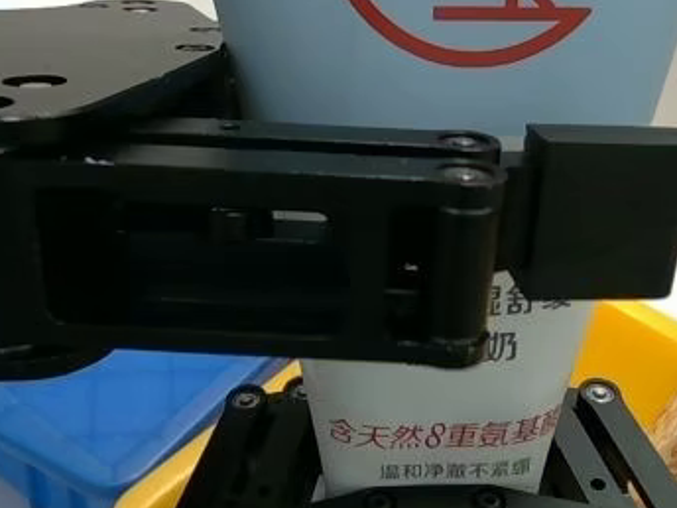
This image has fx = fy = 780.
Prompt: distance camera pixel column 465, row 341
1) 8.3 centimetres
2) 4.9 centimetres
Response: 1) 8.3 centimetres

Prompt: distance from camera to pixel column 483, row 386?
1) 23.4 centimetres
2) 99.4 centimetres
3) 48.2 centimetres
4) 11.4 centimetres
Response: 4) 11.4 centimetres

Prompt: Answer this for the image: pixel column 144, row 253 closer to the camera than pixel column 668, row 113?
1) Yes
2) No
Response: 1) Yes

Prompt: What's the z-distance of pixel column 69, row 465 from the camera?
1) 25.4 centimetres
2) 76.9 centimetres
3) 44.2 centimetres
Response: 1) 25.4 centimetres

